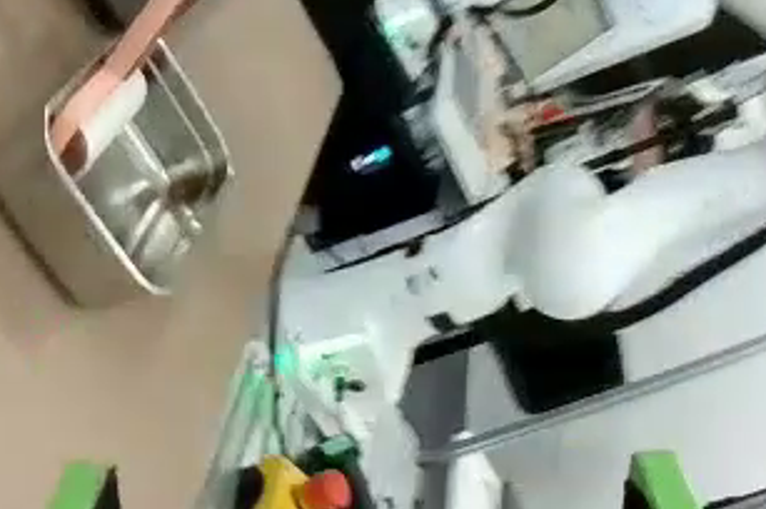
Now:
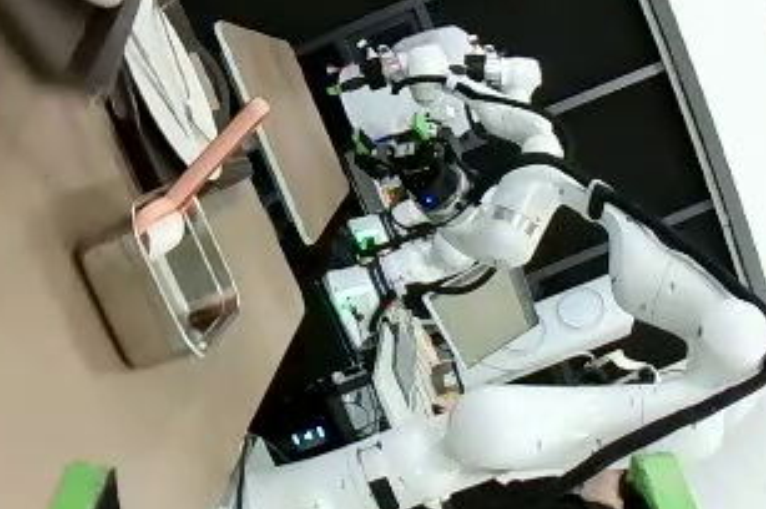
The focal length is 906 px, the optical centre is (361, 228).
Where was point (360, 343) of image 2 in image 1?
[418, 72]
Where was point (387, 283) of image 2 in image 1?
[445, 7]
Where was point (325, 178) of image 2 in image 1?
out of view
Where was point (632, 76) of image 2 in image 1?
out of view
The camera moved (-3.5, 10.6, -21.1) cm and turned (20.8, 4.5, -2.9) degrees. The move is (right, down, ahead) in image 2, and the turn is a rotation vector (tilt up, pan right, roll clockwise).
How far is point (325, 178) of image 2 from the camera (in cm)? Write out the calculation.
Match in image 1: out of view, so can't triangulate
Estimated depth ≈ 273.6 cm
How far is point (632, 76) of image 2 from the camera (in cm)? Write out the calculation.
Match in image 1: out of view, so can't triangulate
Estimated depth ≈ 477.3 cm
